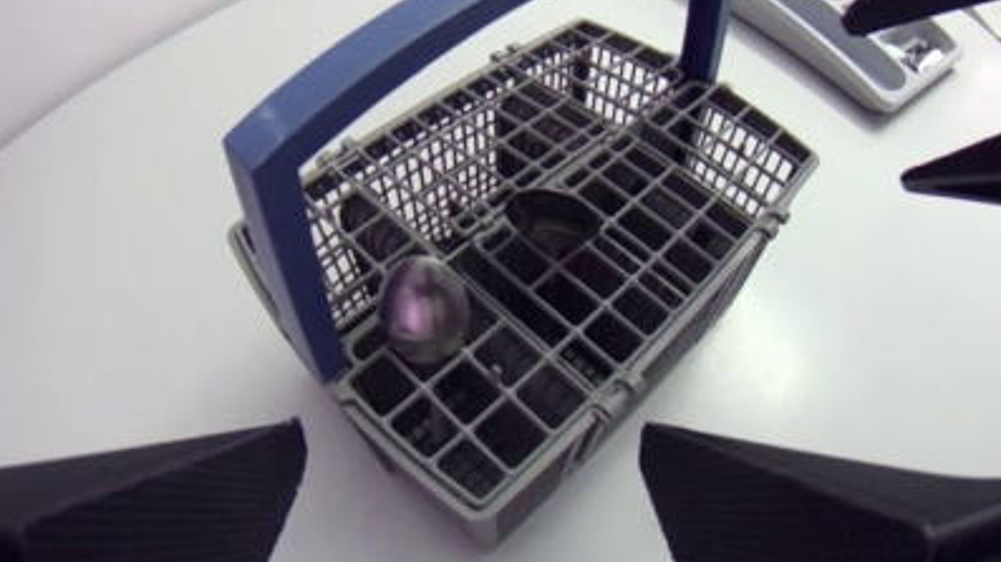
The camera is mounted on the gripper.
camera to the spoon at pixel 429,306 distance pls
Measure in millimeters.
163 mm.
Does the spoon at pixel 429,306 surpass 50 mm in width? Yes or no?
No.
